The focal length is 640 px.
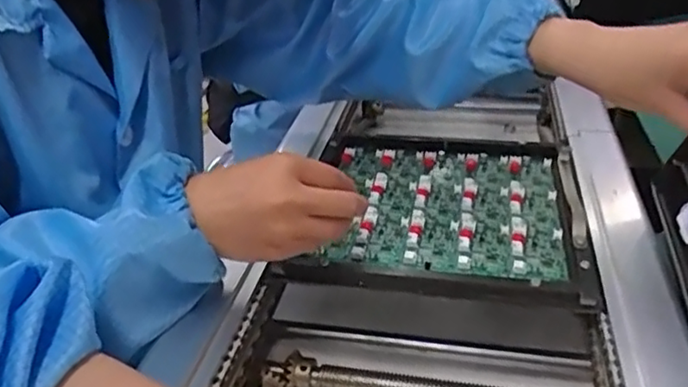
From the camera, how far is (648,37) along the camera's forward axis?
350 mm

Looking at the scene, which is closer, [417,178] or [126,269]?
[126,269]

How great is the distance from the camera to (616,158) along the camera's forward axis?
0.542 m

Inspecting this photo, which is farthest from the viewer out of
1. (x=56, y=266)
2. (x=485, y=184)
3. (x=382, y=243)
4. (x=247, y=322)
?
(x=485, y=184)

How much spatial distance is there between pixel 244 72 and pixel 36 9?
20.8 centimetres

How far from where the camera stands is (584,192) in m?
0.475

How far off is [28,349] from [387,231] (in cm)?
26.6

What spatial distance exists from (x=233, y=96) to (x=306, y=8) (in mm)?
400

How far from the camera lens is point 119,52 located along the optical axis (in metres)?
0.460

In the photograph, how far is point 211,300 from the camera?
0.427 meters

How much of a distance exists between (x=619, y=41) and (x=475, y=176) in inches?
7.15

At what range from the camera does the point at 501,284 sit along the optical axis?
1.373 feet

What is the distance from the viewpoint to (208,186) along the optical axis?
387 millimetres

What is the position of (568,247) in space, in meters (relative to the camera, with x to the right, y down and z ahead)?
(0.156, 0.038, 0.447)

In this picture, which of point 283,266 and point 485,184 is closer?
point 283,266

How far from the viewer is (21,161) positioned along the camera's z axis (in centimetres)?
41.5

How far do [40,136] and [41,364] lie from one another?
0.191 meters

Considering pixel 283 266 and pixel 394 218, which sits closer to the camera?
pixel 283 266

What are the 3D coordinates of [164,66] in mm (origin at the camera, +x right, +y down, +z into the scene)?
(-138, -98, 493)

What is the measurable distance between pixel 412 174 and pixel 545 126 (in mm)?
258

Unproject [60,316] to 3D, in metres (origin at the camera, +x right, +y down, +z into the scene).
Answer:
(-0.136, 0.059, 0.306)

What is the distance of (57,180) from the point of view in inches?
16.92

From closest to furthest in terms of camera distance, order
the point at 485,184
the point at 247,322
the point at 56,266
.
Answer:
the point at 56,266
the point at 247,322
the point at 485,184
